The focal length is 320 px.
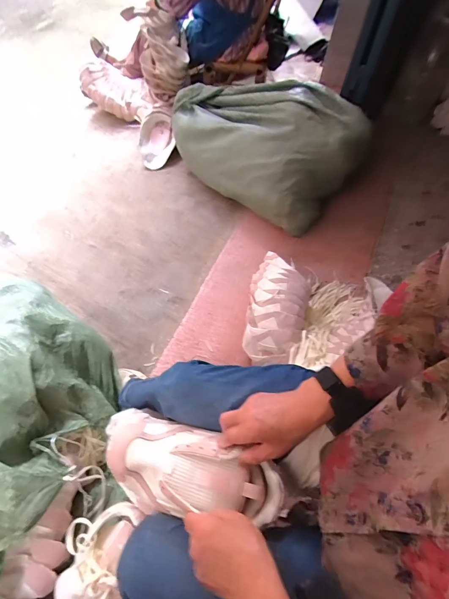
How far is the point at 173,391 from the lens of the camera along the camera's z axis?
1.546 ft

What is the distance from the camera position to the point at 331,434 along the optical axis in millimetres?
417

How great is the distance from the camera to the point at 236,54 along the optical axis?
1.38 metres

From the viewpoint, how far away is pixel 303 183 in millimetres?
1097

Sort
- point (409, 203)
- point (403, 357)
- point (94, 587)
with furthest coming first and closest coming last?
point (409, 203) > point (94, 587) > point (403, 357)

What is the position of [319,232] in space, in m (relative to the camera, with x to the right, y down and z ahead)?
(0.367, -0.258, 1.236)

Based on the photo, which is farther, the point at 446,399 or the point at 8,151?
the point at 8,151

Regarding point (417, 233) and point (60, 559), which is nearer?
point (60, 559)

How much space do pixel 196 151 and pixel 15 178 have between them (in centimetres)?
84.5

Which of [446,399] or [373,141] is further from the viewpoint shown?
[373,141]

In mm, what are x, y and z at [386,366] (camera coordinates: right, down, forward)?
(176, 73, 348)

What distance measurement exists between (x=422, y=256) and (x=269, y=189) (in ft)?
2.09

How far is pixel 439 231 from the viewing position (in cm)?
123.5

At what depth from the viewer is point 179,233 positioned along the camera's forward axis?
1.24 meters

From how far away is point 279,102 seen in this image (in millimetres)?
1063

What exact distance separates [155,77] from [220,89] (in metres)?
0.36

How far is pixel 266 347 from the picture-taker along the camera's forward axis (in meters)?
0.87

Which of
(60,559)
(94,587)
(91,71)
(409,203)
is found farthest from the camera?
(91,71)

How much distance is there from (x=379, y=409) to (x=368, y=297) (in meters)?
0.80

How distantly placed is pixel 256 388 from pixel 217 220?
92.4 centimetres

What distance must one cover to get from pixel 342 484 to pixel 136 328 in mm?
802

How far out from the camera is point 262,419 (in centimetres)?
37.5

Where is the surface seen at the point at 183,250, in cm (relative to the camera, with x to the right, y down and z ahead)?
(-15.6, -18.7, 121.0)
